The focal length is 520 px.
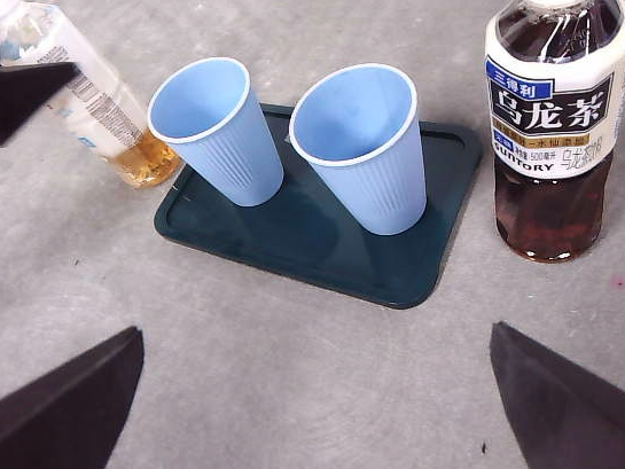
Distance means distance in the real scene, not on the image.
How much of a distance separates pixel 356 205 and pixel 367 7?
29.1 cm

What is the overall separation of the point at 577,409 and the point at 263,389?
1.008 feet

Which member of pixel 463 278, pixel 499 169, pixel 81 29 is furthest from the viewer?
pixel 81 29

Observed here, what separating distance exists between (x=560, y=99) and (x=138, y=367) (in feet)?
0.66

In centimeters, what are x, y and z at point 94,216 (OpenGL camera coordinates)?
(-21.9, 1.9, -52.3)

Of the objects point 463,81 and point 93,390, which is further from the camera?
point 463,81

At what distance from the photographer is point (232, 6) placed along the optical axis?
2.068ft

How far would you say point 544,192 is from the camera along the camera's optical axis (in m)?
0.28

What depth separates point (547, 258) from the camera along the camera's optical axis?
34.5 cm

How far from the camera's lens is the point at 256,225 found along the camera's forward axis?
1.460 ft

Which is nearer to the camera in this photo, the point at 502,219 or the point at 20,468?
the point at 20,468

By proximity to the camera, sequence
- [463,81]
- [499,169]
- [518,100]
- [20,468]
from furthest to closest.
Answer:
[463,81]
[499,169]
[518,100]
[20,468]

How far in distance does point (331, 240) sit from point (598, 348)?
0.20m

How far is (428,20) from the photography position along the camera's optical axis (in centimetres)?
50.4

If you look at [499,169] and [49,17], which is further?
[49,17]

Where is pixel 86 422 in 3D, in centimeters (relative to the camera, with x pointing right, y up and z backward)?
(-4.2, -3.5, -9.9)

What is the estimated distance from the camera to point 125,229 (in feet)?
1.64

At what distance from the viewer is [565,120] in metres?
0.23

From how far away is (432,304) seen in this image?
1.190 ft

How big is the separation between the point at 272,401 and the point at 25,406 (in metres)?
0.29

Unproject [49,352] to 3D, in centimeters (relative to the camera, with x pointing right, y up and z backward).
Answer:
(-22.8, -10.2, -45.6)

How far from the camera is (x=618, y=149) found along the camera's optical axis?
14.70 inches

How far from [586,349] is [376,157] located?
0.17 m
